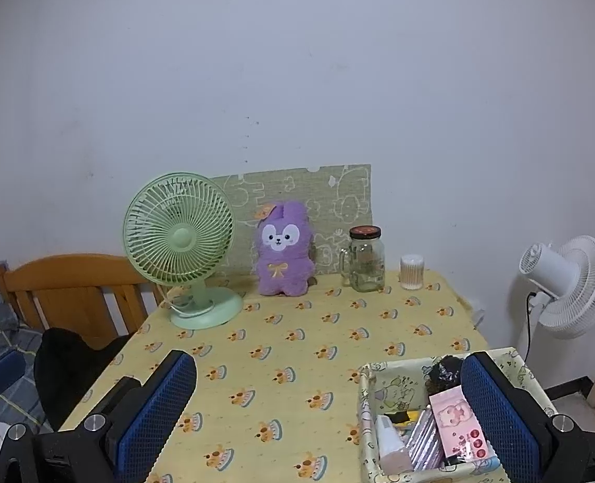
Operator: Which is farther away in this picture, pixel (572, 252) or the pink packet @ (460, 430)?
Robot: pixel (572, 252)
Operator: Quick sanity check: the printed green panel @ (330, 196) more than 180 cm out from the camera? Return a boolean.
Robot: false
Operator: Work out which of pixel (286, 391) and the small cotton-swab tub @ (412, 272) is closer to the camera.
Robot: pixel (286, 391)
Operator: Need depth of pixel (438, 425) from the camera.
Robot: about 24.8 cm
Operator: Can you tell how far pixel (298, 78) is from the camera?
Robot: about 69.8 cm
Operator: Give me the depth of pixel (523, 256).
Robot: about 68.4 cm
